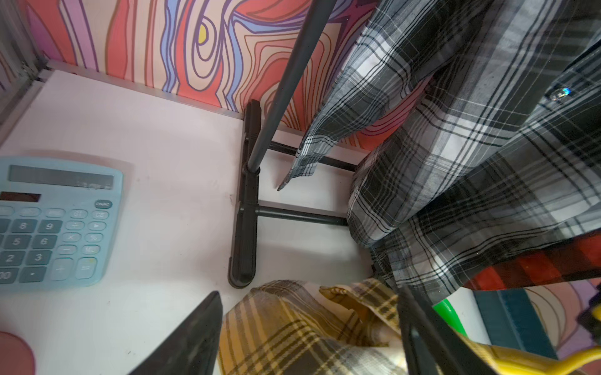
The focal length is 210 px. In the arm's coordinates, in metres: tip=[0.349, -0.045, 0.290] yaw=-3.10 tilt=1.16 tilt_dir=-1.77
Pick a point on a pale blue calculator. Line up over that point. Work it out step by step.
Pale blue calculator: pixel (55, 220)
Where the gripper would land: (207, 332)
Gap right in the picture: about -0.207 m
Gap up in the picture: about 0.105 m
Picture right, in the arm's axes = (cos(yaw), sin(yaw)) = (cos(-3.10), sin(-3.10)) = (-0.999, -0.042)
Picture up, in the arm's axes = (-sin(yaw), cos(yaw)) = (0.042, -0.999)
Move = gap right * picture right + gap up * picture up = -0.207 * (-0.999, -0.042) + 0.105 * (0.042, -0.999) = (0.211, -0.096) m
Target = tip + move = (0.349, -0.045) + (0.211, -0.096) = (0.560, -0.141) m
Distance to move = sqrt(0.211^2 + (-0.096)^2) = 0.232 m
Already lined up (within 0.02 m)? 0.232 >= 0.02, so no
